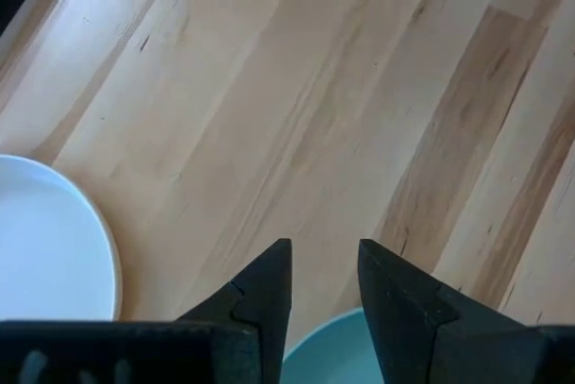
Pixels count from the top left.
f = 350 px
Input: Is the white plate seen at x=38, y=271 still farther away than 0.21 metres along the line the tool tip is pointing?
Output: no
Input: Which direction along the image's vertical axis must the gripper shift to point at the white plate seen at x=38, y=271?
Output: down
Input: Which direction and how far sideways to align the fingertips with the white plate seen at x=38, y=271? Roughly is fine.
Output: 0.19 metres left
